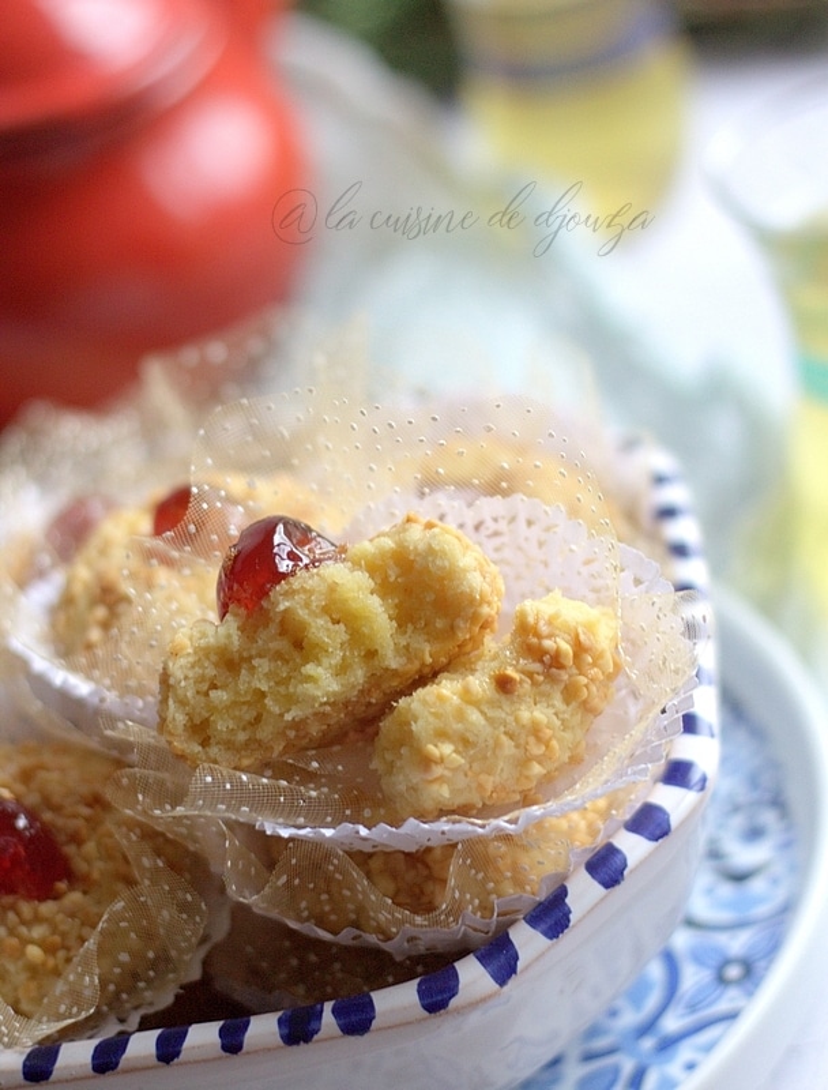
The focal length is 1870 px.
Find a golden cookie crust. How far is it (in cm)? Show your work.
Location: (327, 646)
Edge pixels: (164, 733), (490, 562)
Span in the image = √((490 − 164)² + (733 − 562)²) = 368 px
True span ≈ 5.0 cm
Depth = focal length × true span / span in the image = 1870 × 5.0 / 368 = 25.4 cm
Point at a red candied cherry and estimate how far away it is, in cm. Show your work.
Location: (268, 560)
Edge pixels: (217, 592), (316, 532)
Span in the image = √((316 − 217)² + (592 − 532)²) = 116 px
True span ≈ 1.6 cm
Depth = focal length × true span / span in the image = 1870 × 1.6 / 116 = 25.8 cm
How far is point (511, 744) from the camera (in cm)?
24.7
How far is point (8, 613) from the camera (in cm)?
31.8
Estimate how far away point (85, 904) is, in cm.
26.9
